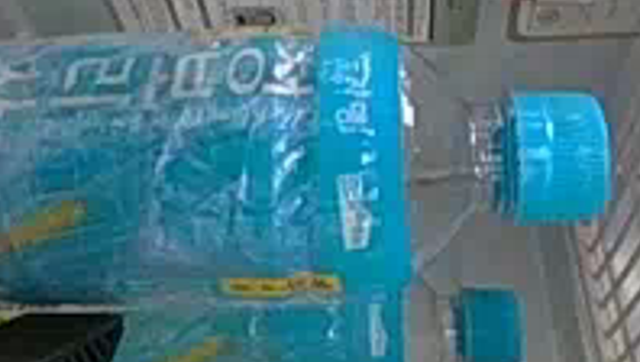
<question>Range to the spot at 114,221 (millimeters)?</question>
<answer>140 mm</answer>
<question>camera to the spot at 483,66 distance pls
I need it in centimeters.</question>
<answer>33.9 cm</answer>
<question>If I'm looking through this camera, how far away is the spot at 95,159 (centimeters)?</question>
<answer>14.0 cm</answer>
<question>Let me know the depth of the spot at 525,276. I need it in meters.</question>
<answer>0.433 m</answer>
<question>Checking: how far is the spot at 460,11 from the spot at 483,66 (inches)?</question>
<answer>1.6 in</answer>
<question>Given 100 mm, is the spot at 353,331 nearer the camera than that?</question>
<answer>No</answer>
